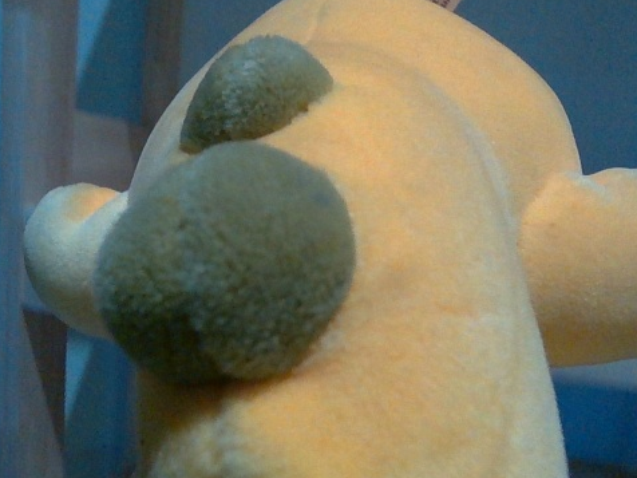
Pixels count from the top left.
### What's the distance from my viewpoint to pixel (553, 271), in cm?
The camera is 11.6 cm from pixel (553, 271).

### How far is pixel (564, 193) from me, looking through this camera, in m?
Pixel (564, 193) sits about 0.122 m away.

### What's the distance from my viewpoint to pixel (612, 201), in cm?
It's about 12.3 cm away.

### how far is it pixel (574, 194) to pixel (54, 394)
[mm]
400 mm

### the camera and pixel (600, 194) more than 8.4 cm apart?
Yep

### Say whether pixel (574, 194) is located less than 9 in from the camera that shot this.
Yep

